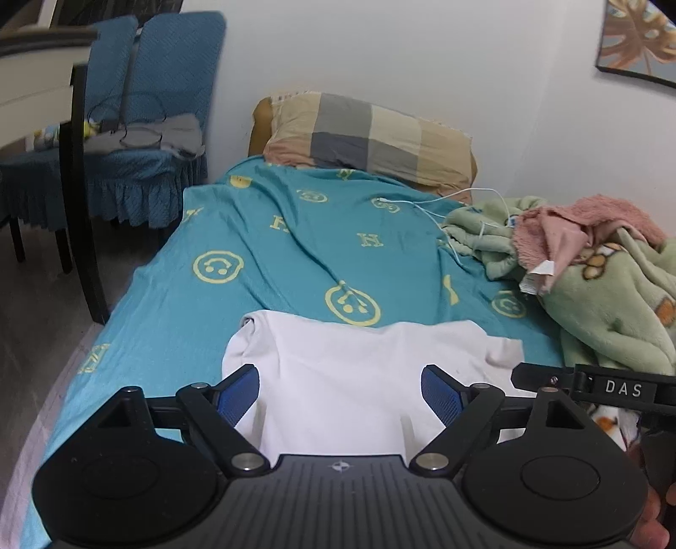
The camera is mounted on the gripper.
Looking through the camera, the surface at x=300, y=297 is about 39.6cm away.
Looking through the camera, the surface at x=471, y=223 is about 71.4cm away.
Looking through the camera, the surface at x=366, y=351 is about 27.0cm away.
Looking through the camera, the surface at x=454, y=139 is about 98.8cm away.
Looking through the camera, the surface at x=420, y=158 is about 92.8cm away.
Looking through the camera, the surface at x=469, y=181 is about 100.2cm away.
